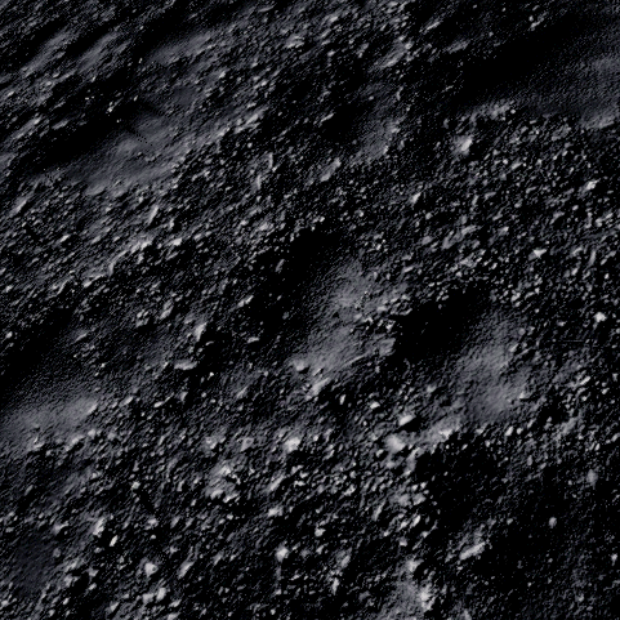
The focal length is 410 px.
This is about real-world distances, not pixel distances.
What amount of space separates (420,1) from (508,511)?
436 cm

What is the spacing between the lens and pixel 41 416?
2.90 meters

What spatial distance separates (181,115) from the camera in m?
4.16

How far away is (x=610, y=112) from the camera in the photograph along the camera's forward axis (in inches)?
112

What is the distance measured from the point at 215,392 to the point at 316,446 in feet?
2.48

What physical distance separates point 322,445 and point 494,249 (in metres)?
1.62

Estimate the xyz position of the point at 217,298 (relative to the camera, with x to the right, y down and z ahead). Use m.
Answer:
(-0.66, -0.08, 2.99)

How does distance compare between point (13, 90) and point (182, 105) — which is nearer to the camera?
point (182, 105)

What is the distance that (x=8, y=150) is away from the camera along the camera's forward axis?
4752 millimetres

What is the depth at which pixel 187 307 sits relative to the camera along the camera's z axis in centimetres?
302

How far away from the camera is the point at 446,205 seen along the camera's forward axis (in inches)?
112

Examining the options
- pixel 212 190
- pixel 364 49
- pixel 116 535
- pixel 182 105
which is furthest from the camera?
pixel 182 105

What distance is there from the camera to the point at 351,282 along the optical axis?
2758mm

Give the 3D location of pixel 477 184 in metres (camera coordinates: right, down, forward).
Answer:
(1.17, -0.86, 2.87)

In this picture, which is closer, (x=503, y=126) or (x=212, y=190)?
(x=503, y=126)

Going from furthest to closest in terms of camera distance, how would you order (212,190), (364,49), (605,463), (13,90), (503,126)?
(13,90) → (364,49) → (212,190) → (503,126) → (605,463)

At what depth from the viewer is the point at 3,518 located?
2607 millimetres

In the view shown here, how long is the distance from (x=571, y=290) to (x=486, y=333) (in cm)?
55

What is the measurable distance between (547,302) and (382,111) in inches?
81.2

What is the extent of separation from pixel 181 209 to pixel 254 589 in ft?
9.24

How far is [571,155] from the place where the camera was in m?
2.78

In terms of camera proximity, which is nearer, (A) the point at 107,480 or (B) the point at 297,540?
(B) the point at 297,540

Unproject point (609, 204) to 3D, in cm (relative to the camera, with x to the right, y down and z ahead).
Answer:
(187, -66, 254)
